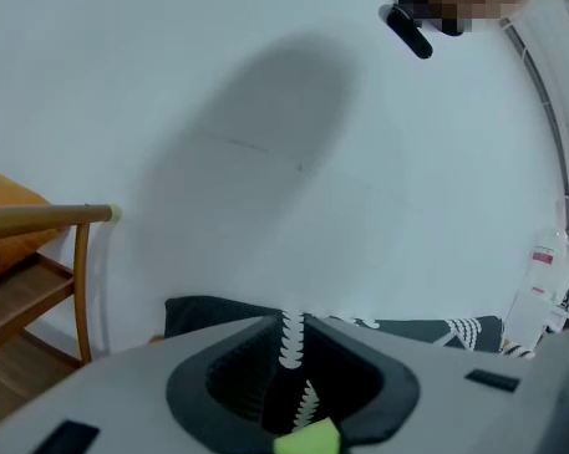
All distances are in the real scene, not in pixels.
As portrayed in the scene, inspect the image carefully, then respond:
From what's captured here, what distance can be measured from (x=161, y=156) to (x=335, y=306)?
45.5 centimetres

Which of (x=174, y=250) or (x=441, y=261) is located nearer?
(x=174, y=250)

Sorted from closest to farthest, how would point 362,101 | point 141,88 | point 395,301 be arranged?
1. point 141,88
2. point 362,101
3. point 395,301

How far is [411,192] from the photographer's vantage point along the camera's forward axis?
39.2 centimetres

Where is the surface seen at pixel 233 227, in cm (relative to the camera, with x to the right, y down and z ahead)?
(-9.0, 0.0, 32.4)

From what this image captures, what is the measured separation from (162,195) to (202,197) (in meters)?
0.071

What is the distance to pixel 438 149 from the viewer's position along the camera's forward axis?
0.397m

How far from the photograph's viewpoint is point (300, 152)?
1.080 feet

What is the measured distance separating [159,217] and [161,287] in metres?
0.133

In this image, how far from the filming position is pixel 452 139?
1.329 ft

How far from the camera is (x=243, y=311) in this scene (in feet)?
1.043

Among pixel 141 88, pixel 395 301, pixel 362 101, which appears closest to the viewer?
pixel 141 88

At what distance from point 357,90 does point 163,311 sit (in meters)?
0.599

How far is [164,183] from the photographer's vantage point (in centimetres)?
28.9

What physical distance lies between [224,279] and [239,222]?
110 mm

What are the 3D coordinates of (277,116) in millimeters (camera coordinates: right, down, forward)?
(-14, -199, 311)

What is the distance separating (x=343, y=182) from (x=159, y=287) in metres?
0.405

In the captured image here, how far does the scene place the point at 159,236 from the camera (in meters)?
0.298

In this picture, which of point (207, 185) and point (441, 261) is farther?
point (441, 261)

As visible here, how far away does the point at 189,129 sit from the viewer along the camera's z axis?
284 mm

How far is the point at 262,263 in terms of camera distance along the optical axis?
34.3 centimetres

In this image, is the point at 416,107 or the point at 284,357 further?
the point at 416,107

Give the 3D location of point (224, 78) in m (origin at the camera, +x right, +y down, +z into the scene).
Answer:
(-0.108, -0.265, 0.281)
